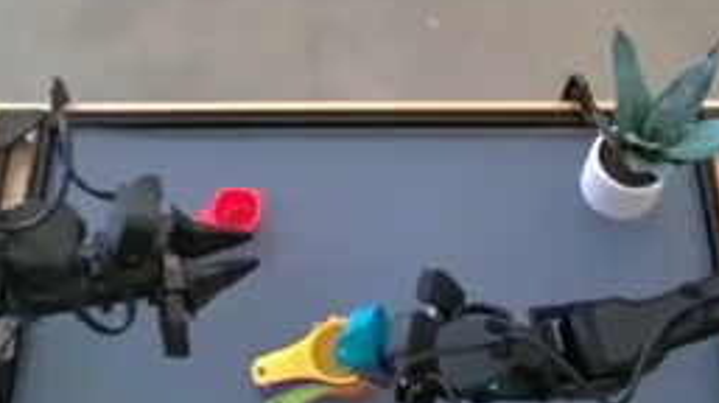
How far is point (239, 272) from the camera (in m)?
0.824
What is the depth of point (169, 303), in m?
0.752
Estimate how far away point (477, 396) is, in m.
0.788
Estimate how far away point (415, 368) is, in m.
0.747
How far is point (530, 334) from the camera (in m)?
0.694
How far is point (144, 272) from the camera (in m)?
0.780
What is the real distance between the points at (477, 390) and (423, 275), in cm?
12.3
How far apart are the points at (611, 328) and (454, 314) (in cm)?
16.6
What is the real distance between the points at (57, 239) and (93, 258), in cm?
7.8
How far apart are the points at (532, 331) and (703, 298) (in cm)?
14.4
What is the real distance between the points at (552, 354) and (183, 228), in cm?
35.0
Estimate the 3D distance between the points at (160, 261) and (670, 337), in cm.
44.6
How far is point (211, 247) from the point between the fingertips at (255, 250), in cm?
4.4
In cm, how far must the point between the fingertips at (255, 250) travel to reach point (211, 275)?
5.9
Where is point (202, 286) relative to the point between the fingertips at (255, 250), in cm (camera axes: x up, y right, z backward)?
-3.3, -4.6, 2.5
